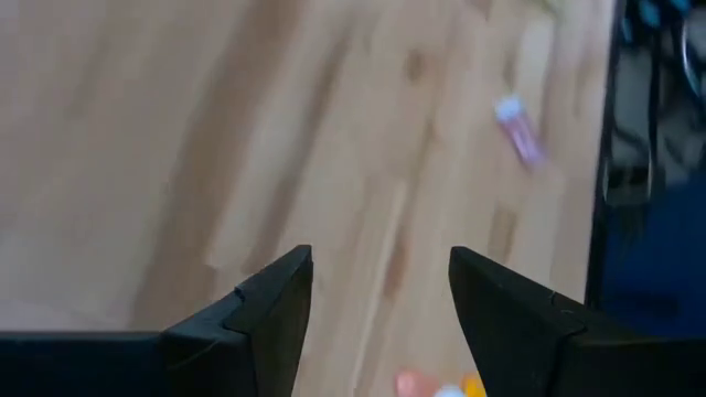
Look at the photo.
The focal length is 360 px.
From the camera, how far is pixel <32, 86>?
=> Measured from the camera, pixel <32, 86> is 8.4 in away.
Of pixel <573, 85> and pixel <285, 66>, is the latter farther from the camera?
=> No
What's the z-distance of pixel <147, 117> from the camera?
=> In camera coordinates, pixel <147, 117> has a depth of 9.2 in.
Please report the distance between the lens and pixel <599, 189>.
=> The camera is separated from pixel <599, 189> by 15.8 in.
Taking depth into account, what's the distance between pixel <573, 85> and pixel <285, 66>?
=> The distance of pixel <573, 85> from pixel <285, 66> is about 13.3 in.
